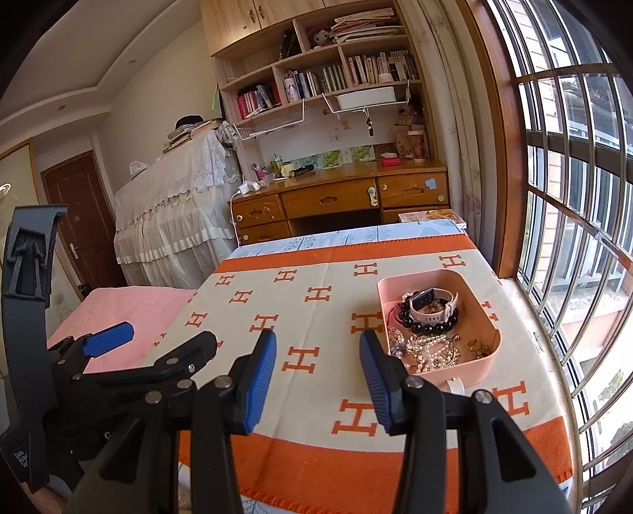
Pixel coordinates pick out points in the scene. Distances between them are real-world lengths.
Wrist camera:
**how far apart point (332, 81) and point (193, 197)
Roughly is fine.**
About 110cm

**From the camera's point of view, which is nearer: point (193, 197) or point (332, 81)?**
Point (332, 81)

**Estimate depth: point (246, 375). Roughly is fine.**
About 8cm

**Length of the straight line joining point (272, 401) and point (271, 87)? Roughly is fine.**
About 168cm

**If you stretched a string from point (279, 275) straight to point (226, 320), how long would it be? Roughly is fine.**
About 16cm

